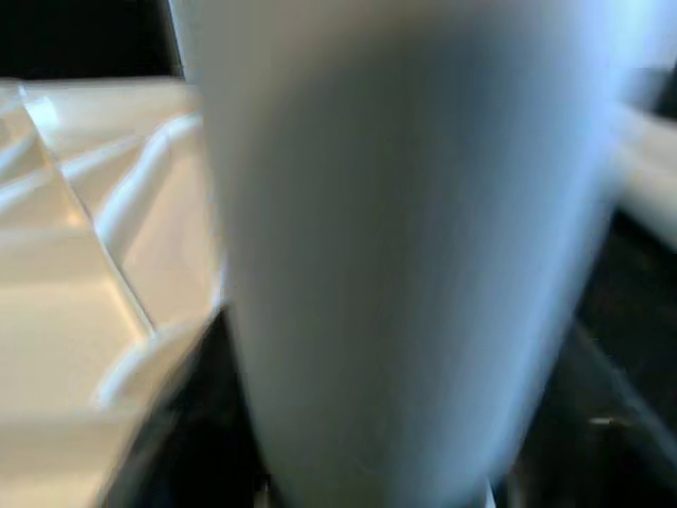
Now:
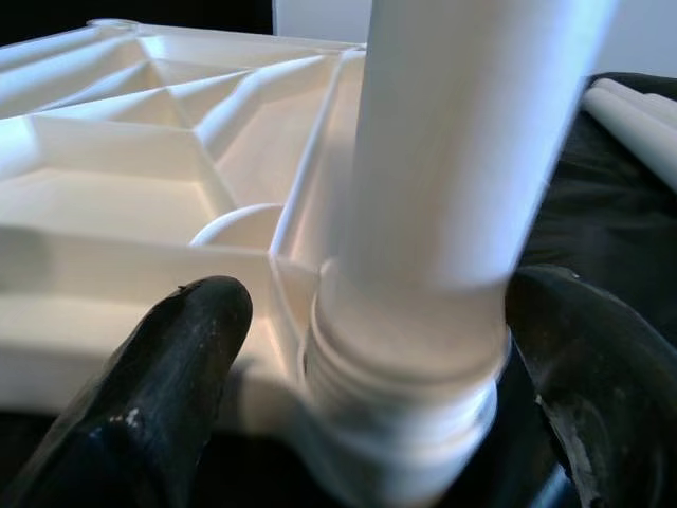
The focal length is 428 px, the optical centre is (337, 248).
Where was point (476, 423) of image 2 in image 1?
out of view
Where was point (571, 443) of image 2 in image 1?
on the gripper
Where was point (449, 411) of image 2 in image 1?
out of view
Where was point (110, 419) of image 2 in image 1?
on the gripper
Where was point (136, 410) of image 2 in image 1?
on the gripper
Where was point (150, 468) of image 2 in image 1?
on the gripper
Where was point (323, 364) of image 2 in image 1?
out of view
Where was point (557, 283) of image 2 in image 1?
on the gripper
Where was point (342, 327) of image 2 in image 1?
out of view
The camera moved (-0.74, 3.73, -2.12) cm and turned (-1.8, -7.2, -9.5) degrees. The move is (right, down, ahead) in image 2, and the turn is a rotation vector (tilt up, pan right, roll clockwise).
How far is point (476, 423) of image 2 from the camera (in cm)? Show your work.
Same point in image 1: out of view, so can't triangulate
Depth ≈ 10.3 cm
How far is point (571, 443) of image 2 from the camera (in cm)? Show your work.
Same point in image 1: it moves with the camera, so can't triangulate
Depth ≈ 7.0 cm
